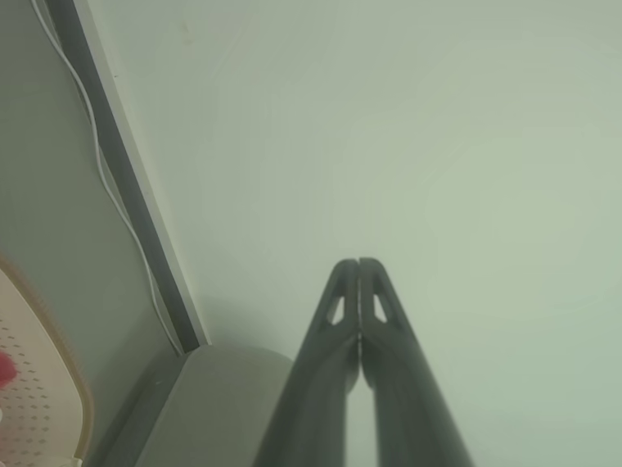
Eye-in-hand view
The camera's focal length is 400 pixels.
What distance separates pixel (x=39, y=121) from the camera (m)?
roughly 0.651m

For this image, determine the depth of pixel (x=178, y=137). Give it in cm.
roughly 76.0cm

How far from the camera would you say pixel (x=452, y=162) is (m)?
roughly 0.683m

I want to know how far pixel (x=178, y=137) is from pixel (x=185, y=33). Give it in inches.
roughly 6.9in

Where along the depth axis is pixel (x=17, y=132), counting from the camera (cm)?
roughly 61.4cm

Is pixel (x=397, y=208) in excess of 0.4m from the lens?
yes

